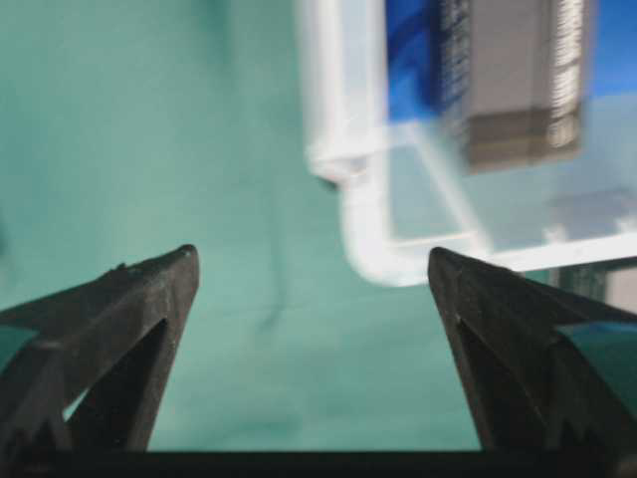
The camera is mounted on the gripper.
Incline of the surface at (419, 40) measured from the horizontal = 12 degrees
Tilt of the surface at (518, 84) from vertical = 89 degrees
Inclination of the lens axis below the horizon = 61 degrees
